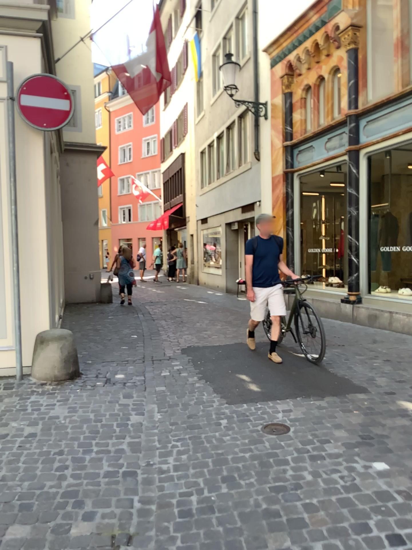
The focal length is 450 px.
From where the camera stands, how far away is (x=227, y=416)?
3.53m

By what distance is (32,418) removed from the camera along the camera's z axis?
137 inches

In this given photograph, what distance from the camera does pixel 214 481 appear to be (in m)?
2.61

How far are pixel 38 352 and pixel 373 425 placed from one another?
3134 mm

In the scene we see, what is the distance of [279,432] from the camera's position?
3.21 meters

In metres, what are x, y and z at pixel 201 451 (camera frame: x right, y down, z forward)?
(-0.03, 1.17, 2.98)

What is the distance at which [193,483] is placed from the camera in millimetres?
2590

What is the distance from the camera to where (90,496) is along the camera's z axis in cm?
247

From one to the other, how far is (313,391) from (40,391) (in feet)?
8.07

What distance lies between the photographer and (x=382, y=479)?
253cm

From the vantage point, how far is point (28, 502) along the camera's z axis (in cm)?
240

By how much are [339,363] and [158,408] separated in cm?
218

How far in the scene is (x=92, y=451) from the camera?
9.78 ft

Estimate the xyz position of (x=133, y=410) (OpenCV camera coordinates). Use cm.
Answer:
(-60, 112, 371)

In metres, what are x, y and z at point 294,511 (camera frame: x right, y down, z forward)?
(0.44, 1.19, 2.28)
